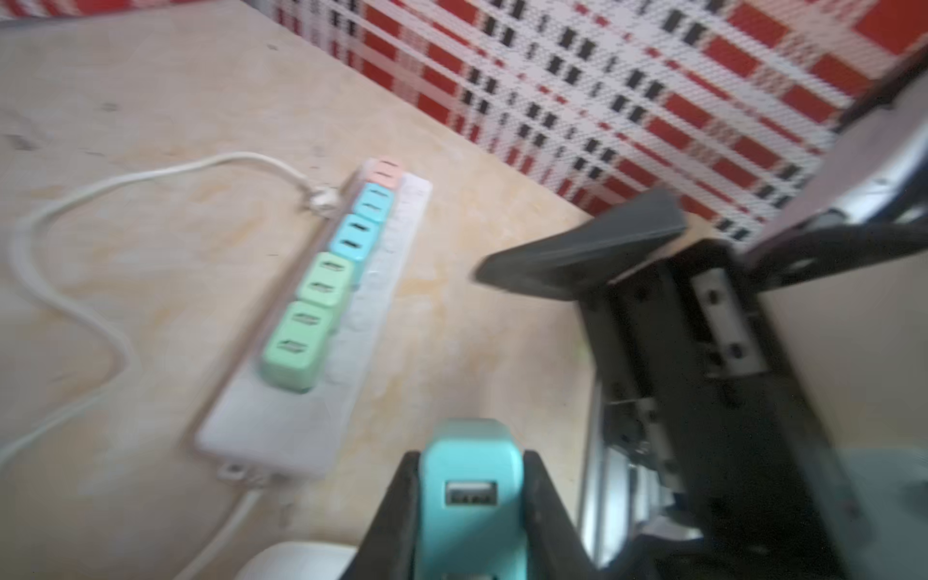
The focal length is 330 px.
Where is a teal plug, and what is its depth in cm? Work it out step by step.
Position in the image: (469, 494)
Edges: (420, 499), (521, 499)
Size in pixels = 521 - 420 = 101 px
Actual size ≈ 2.4 cm
Distance from the camera = focal length * actual size / size in pixels = 330 * 2.4 / 101 = 7.8 cm
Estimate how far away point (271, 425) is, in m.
0.205
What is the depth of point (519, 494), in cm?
7.7
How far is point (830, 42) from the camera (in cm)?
37.7
